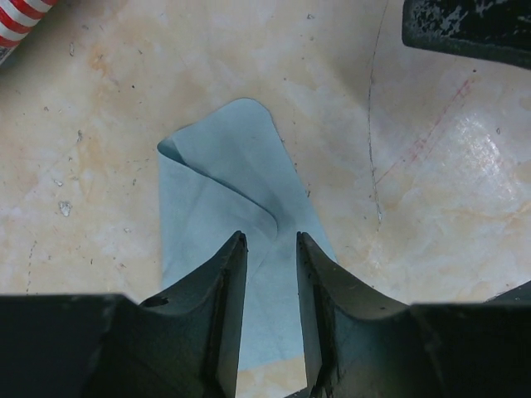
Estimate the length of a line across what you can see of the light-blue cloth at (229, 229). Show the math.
Real span: about 13.8 cm
Opposite edges: (182, 128), (290, 358)
Span in the image = sqrt((290 - 182)^2 + (358 - 128)^2) = 254 px
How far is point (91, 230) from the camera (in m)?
0.184
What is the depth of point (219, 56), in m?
0.149
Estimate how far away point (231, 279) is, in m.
0.094
